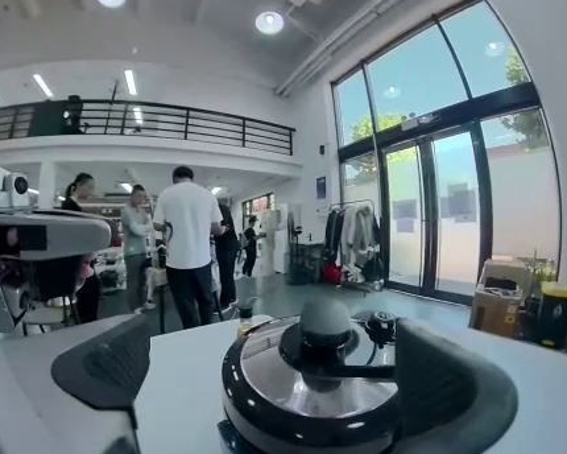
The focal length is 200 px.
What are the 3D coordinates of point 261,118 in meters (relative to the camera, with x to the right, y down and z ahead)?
(-0.537, -2.863, 4.837)

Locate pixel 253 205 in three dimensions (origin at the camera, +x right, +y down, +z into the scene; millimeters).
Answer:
(-1106, -815, 7393)

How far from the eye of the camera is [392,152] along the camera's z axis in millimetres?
3316

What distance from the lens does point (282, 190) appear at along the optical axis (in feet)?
19.29

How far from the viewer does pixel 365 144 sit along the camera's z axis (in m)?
3.72

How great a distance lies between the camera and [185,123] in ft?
12.04

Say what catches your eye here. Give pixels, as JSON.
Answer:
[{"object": "cooker", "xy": [328, 408]}]

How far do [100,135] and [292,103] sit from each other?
15.976ft

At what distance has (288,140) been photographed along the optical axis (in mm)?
5249

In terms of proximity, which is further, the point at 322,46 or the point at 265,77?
the point at 265,77

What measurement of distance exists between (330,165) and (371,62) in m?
2.48

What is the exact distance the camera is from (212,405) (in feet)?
1.19

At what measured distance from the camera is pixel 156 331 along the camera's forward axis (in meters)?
1.89

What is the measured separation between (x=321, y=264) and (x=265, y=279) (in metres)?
1.30

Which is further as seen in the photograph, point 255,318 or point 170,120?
point 170,120

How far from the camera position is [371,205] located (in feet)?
10.94

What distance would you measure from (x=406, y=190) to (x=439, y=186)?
56.7cm

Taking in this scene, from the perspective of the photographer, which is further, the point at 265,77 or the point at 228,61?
the point at 265,77
